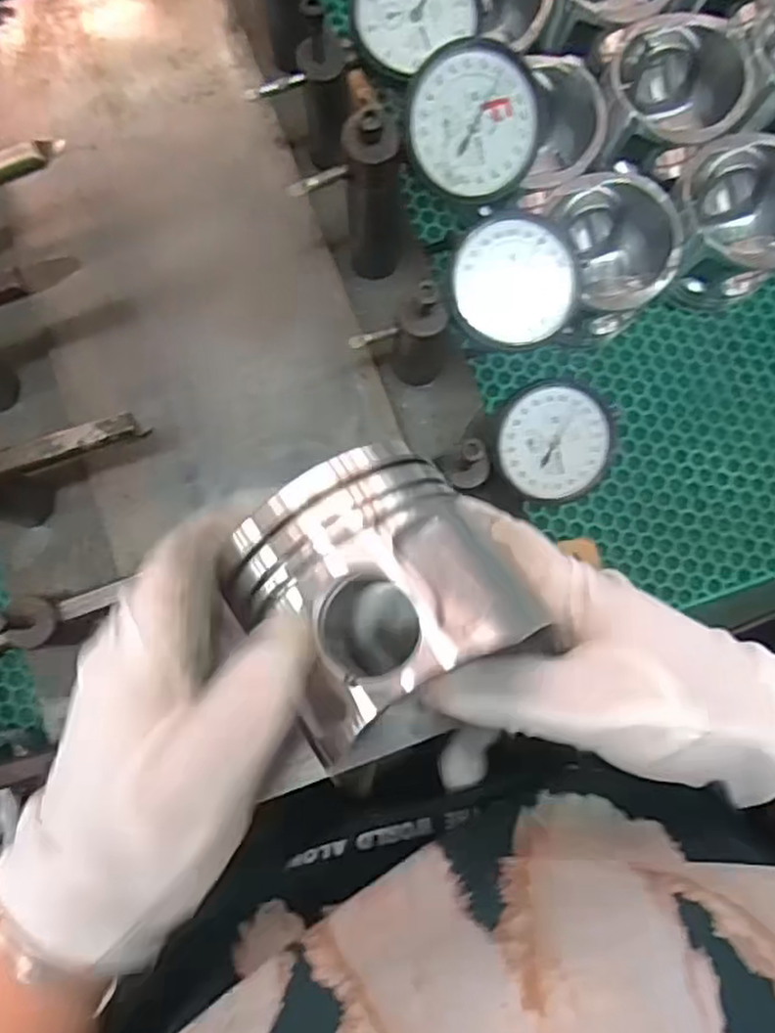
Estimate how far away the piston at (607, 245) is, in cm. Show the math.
Edges: (614, 170), (614, 336)
Physical size ≈ 10.4 cm
Apparent size = 336 − 170 = 166 px
Focal length ≈ 710 px
Depth = focal length × physical size / apparent size = 710 × 10.4 / 166 = 44.5 cm
